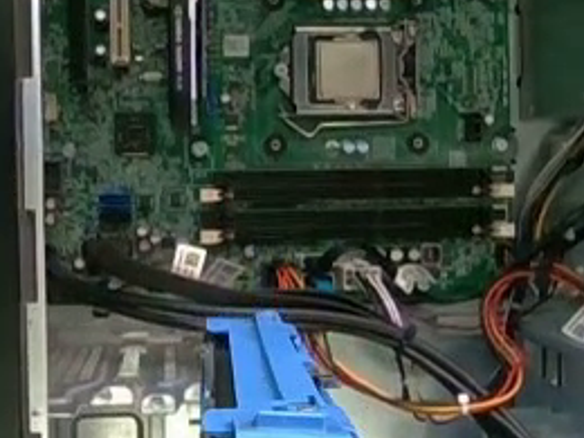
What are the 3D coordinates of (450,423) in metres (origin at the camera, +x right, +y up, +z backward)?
(0.085, -0.111, -0.490)

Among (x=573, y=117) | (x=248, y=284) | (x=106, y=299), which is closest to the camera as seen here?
(x=106, y=299)

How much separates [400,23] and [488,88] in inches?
2.27

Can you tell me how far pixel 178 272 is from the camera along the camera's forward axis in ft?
1.25

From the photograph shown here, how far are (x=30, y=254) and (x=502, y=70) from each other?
0.28 meters

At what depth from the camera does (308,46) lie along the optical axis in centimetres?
45.2

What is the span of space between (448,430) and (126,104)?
24.4 cm

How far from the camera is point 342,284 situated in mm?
442

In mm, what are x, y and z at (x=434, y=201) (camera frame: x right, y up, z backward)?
(73, 10, -466)

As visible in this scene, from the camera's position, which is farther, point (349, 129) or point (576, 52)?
point (349, 129)

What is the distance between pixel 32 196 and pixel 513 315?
262 millimetres

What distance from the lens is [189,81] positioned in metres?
0.38

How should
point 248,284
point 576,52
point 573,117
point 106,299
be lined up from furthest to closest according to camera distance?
point 573,117 → point 248,284 → point 576,52 → point 106,299

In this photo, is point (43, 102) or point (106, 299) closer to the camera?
point (106, 299)

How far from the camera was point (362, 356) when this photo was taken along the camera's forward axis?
48.1cm

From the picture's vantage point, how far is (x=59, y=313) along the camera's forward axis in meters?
0.44

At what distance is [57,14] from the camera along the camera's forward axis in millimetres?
436

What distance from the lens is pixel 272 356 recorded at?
17.1 centimetres

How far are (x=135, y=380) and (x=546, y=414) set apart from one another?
0.20m

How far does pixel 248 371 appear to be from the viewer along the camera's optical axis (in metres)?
0.17

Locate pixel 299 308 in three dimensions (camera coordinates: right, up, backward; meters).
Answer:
(0.003, -0.040, -0.395)

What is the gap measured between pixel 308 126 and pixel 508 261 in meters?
0.12
